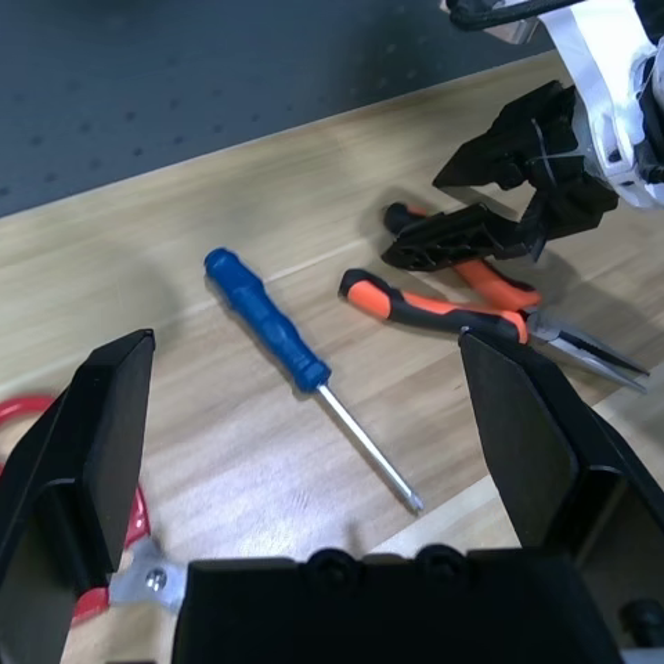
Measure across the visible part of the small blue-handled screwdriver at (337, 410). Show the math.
Physical size ≈ 15.7 cm
Edge pixels: (213, 252), (417, 512)
Size in pixels = sqrt((417 - 213)^2 + (512 - 252)^2) = 330 px
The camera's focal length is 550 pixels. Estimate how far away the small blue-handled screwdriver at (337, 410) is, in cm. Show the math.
Distance = focal length * physical size / size in pixels = 550 * 15.7 / 330 = 26.2 cm
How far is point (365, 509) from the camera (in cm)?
23.3
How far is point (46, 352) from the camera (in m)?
0.255
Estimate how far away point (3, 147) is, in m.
0.260
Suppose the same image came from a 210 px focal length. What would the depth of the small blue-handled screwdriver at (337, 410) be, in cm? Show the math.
Distance = focal length * physical size / size in pixels = 210 * 15.7 / 330 = 10.0 cm
